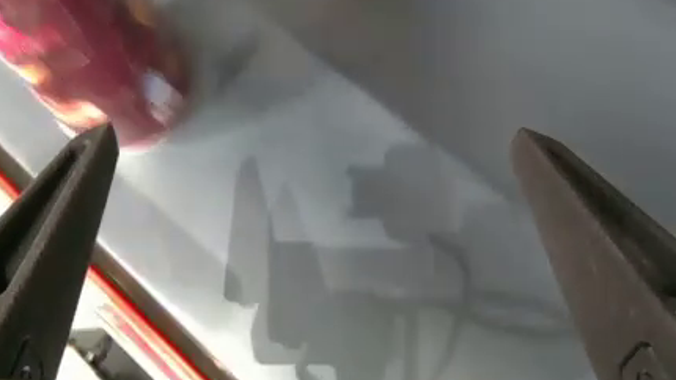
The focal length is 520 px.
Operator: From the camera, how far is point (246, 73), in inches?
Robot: around 10.7 in
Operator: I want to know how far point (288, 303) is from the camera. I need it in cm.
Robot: around 23.9 cm
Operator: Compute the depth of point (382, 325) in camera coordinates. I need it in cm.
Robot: around 24.2 cm
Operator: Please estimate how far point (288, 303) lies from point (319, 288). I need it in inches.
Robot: around 0.6 in
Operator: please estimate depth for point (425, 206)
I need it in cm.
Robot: around 26.3 cm
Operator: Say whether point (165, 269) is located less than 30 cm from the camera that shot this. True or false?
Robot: true
